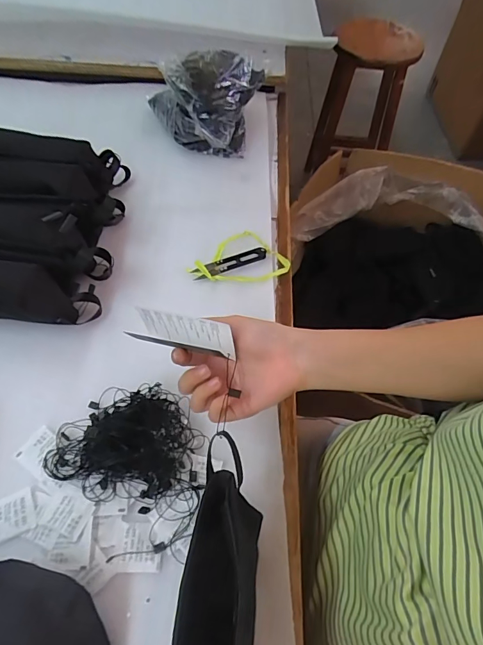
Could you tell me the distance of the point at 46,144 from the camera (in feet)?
1.775

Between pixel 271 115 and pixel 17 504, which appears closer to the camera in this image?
pixel 17 504

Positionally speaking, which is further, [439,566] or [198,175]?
[198,175]

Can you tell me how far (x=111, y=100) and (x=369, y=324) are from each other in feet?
2.532

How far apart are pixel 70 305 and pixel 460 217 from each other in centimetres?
86.4

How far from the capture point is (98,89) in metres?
0.716

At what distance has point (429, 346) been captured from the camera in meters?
0.356

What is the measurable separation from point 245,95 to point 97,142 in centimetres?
26.5

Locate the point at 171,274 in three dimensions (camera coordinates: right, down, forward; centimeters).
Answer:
(-9.2, -6.4, 53.3)

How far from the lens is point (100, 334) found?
47.9 centimetres

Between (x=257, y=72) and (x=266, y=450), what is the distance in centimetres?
58.4

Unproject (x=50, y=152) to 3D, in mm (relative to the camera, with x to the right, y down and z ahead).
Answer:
(-249, -222, 529)

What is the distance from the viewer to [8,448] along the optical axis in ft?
1.337

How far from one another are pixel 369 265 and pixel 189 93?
0.652 meters

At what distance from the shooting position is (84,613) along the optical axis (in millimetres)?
314

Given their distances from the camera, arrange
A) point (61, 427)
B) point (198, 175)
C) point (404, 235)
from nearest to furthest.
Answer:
point (61, 427) < point (198, 175) < point (404, 235)

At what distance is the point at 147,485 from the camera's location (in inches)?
15.05

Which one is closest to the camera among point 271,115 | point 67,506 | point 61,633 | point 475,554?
point 475,554

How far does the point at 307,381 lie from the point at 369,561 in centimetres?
15.5

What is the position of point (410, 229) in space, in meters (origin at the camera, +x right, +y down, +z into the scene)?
(0.454, -0.248, 1.088)

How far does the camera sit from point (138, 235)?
568mm

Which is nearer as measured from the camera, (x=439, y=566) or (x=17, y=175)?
(x=439, y=566)

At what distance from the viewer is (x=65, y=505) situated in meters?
0.374
